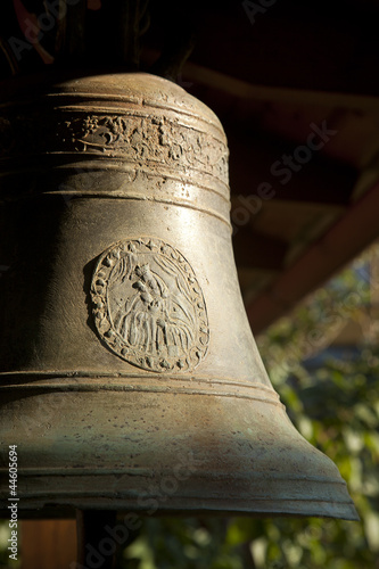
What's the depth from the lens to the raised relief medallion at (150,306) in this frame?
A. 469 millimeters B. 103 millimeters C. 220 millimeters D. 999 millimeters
D
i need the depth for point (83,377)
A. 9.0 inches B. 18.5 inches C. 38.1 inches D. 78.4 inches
C
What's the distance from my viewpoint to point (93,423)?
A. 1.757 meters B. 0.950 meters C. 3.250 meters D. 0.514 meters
B
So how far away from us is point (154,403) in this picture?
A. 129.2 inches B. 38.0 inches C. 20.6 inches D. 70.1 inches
B
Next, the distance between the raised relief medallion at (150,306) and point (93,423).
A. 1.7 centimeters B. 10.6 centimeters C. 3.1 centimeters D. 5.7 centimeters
B
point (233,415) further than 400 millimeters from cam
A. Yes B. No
A
